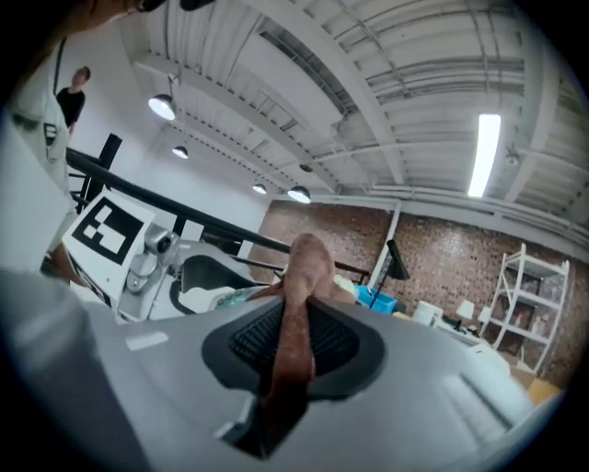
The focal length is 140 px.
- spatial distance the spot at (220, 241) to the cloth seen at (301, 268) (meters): 5.73
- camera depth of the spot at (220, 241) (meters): 4.98
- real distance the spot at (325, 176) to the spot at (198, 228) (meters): 4.63
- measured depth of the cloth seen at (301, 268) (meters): 0.11
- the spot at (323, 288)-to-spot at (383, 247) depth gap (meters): 2.43
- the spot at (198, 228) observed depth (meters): 4.39
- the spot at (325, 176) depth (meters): 3.49
